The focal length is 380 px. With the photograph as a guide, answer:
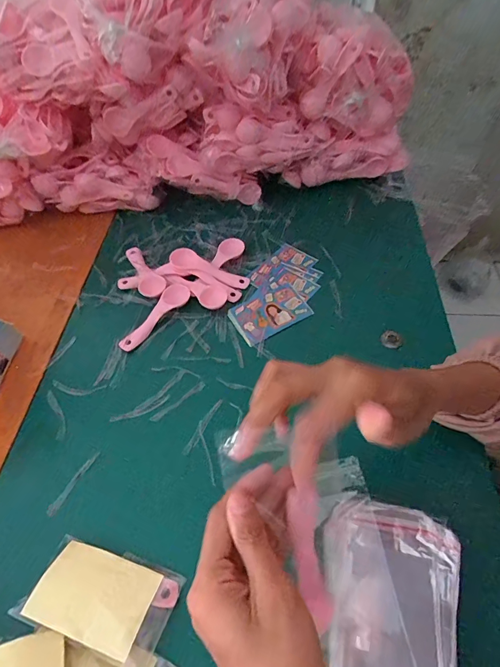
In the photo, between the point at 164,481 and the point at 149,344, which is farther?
the point at 149,344

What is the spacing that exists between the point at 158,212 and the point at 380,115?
35.8 centimetres

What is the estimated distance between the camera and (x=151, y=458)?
0.38 m

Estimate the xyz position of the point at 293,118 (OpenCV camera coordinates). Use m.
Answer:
(0.061, -0.306, 0.537)

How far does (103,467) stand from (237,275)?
28.7 centimetres

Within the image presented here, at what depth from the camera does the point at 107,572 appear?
31.4 cm

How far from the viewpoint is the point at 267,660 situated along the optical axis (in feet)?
0.56

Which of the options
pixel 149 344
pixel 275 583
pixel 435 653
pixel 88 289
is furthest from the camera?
pixel 88 289

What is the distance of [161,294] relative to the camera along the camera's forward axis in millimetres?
498

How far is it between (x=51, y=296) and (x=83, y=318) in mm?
70

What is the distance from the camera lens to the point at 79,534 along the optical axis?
1.126 ft

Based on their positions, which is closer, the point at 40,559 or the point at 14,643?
the point at 14,643

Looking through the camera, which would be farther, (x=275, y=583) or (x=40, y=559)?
(x=40, y=559)

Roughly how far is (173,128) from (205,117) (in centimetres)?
6.7

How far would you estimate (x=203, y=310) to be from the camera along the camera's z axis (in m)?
0.48

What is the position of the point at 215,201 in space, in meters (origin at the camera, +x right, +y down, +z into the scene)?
(-0.054, -0.208, 0.592)

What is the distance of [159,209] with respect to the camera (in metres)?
0.60

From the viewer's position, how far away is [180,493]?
0.36 metres

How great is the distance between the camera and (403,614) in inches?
11.12

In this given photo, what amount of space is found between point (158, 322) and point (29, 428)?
186mm

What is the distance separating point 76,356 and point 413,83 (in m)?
0.57

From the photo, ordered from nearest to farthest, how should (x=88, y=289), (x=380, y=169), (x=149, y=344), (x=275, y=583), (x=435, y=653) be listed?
(x=275, y=583), (x=435, y=653), (x=149, y=344), (x=88, y=289), (x=380, y=169)

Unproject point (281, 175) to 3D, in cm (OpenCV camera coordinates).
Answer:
(4.8, -24.2, 57.6)
